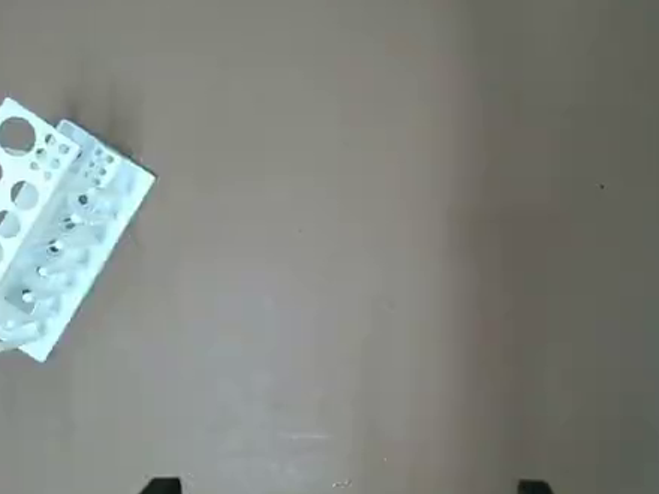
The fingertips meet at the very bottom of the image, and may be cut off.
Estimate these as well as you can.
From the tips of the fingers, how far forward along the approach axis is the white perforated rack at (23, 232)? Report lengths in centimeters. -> 31.7 cm
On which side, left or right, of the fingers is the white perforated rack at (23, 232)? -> left
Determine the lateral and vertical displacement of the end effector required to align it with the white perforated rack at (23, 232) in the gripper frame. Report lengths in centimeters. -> 29.0 cm to the left, 6.6 cm up
